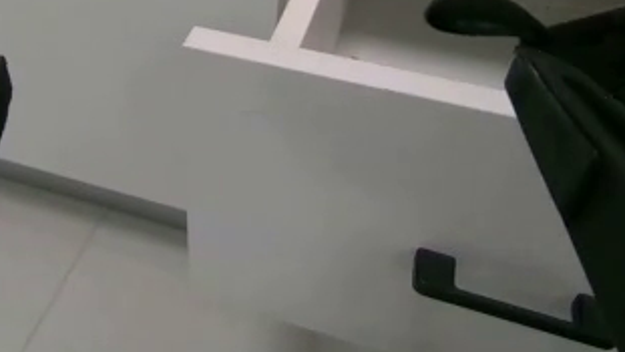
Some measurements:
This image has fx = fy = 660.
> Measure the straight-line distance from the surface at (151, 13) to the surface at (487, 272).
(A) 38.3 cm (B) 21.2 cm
A
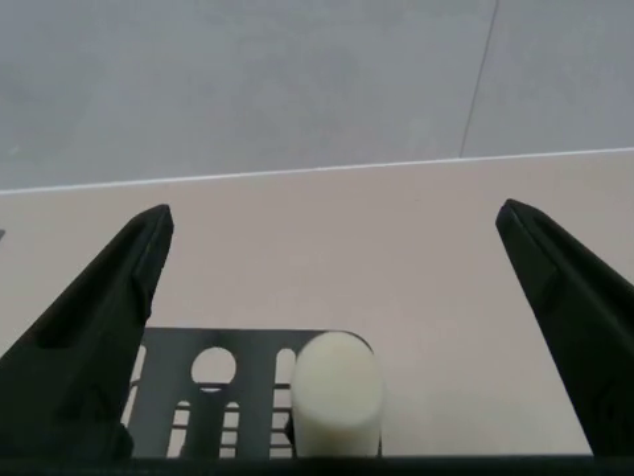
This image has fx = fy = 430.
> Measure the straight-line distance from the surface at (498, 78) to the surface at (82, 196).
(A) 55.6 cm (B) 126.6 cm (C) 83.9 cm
A
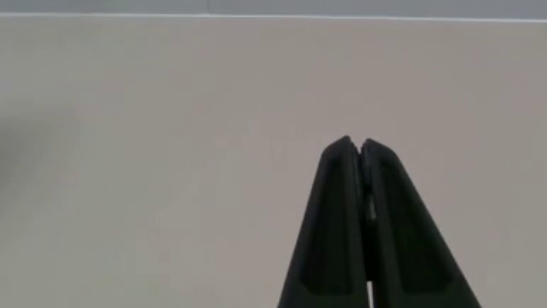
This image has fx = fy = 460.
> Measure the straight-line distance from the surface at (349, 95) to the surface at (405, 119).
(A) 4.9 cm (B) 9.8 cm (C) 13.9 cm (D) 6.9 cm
D
